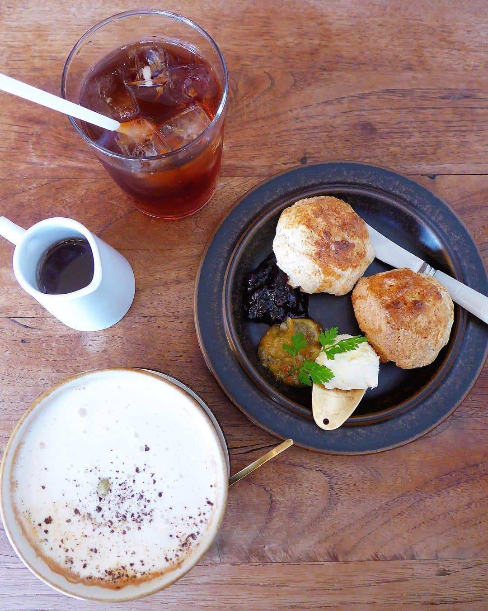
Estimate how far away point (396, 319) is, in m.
0.386
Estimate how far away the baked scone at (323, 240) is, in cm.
38.8
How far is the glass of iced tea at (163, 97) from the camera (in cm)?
36.5
